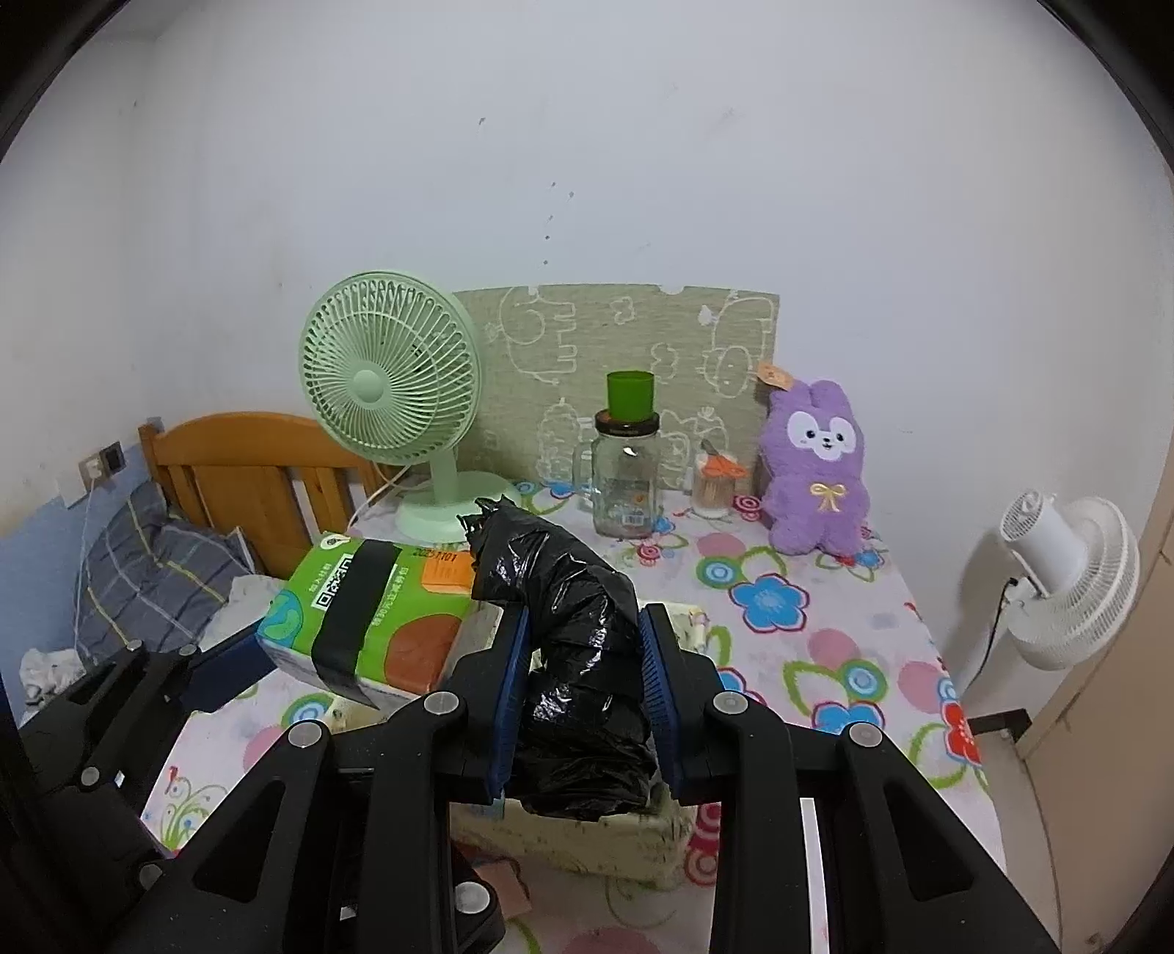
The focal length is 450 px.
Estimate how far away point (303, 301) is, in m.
0.601
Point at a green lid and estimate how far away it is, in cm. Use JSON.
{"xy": [629, 389], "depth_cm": 45.9}
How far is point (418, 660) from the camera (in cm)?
11.4
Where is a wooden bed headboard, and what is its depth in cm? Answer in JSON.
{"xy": [226, 468], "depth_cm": 77.8}
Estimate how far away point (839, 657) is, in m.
0.339
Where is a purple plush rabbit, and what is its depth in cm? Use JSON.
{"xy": [813, 442], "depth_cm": 47.4}
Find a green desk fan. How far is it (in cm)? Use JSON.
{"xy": [389, 362], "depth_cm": 38.5}
